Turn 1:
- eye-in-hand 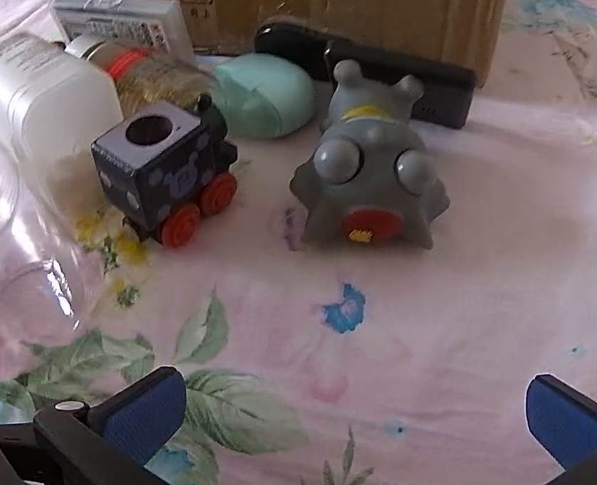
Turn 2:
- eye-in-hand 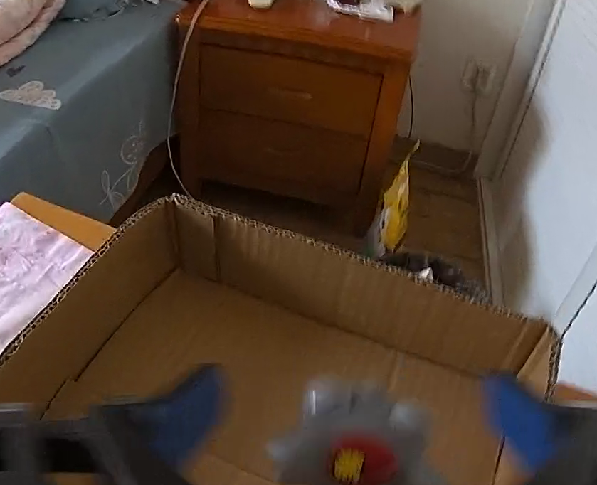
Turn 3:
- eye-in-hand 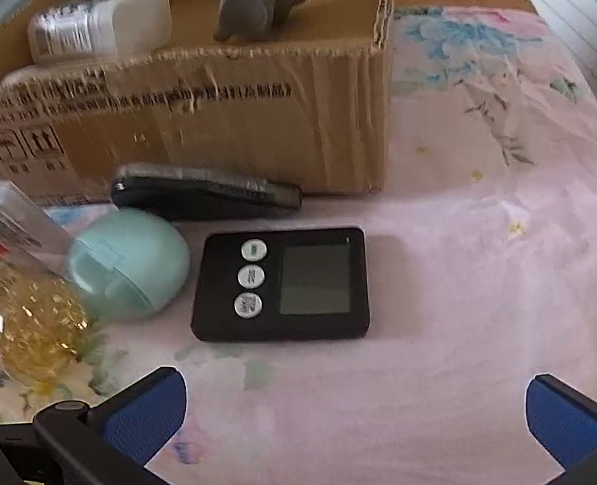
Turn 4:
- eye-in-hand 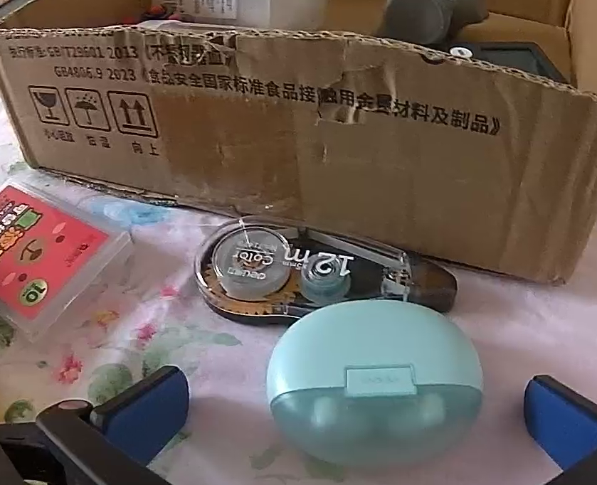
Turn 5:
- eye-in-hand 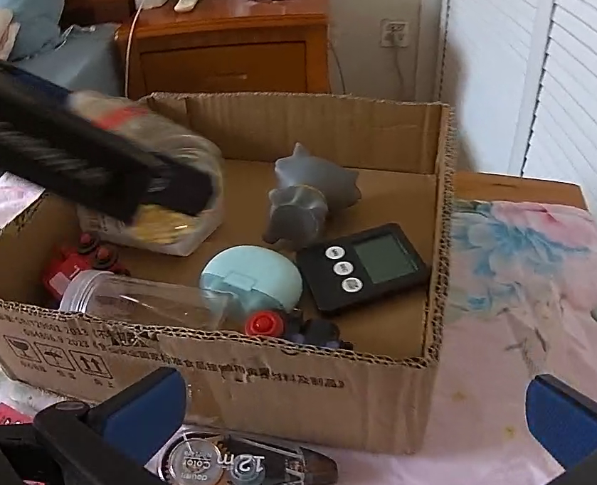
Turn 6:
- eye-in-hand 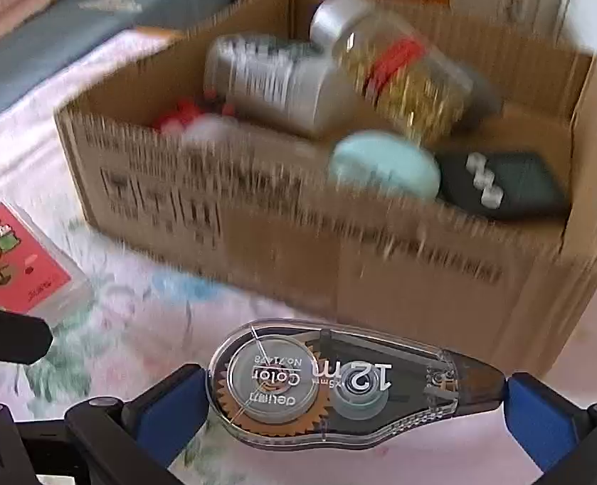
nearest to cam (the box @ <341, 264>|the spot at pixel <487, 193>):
box @ <341, 264>
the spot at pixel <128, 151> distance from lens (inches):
9
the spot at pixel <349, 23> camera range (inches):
11
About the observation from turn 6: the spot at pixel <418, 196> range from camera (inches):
10
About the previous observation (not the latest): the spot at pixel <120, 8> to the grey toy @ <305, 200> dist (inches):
44
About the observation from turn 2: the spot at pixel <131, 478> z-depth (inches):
3
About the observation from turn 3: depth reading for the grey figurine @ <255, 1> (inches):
12
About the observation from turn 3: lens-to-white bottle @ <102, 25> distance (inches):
11
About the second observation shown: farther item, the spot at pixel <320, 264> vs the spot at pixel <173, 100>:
spot at pixel <173, 100>
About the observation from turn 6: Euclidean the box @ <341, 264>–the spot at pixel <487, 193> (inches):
4
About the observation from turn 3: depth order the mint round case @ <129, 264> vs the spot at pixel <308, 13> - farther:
spot at pixel <308, 13>
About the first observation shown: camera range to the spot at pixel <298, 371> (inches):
7
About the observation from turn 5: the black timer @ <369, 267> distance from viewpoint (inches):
12
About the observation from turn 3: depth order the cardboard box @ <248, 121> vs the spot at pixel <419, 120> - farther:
spot at pixel <419, 120>
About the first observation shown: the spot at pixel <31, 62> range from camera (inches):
7
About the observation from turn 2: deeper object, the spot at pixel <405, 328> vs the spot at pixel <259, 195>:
spot at pixel <259, 195>
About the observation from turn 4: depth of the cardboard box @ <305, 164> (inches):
7
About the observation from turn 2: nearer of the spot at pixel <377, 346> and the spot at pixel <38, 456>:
spot at pixel <38, 456>
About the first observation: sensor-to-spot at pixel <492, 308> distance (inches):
7
